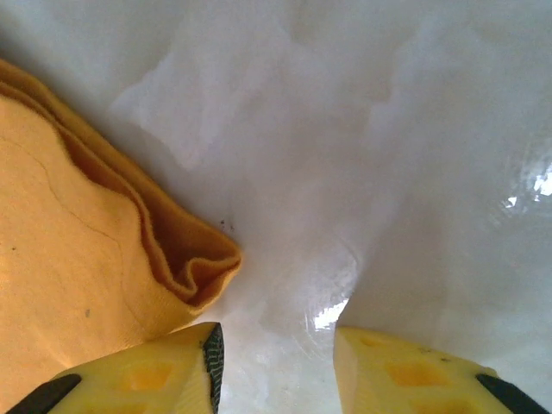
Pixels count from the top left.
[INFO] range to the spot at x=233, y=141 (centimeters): 7.2
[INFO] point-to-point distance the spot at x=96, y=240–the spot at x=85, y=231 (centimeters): 0.4
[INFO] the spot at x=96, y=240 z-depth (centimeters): 8.7
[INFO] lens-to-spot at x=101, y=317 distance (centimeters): 9.6
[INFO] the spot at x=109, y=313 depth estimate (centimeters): 9.4
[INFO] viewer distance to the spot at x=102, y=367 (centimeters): 6.7
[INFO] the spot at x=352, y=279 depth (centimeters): 8.0
